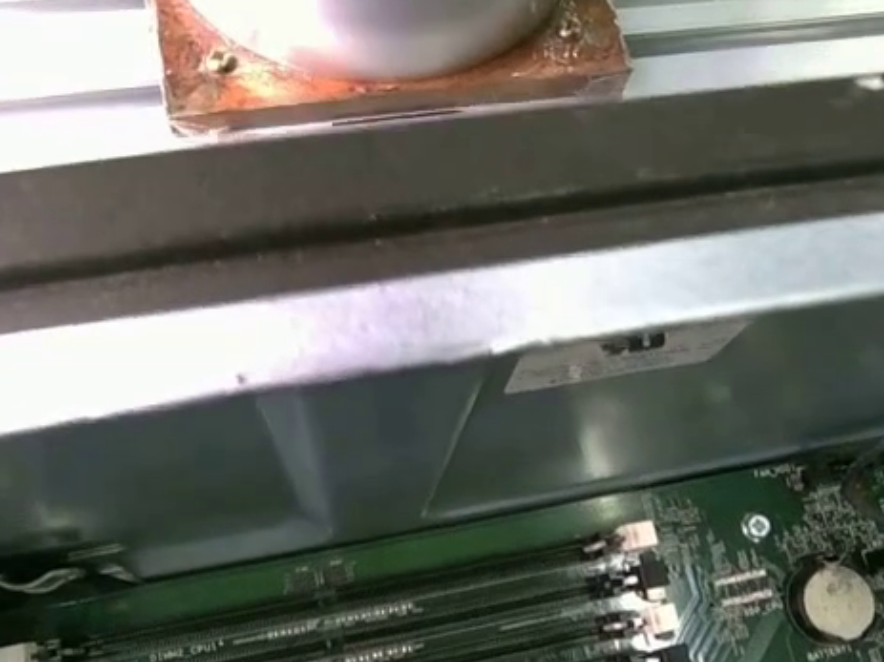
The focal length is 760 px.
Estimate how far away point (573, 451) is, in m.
0.149
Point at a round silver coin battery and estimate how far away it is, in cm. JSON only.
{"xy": [829, 599], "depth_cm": 19.9}
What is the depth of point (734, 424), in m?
0.154
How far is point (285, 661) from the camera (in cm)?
18.6
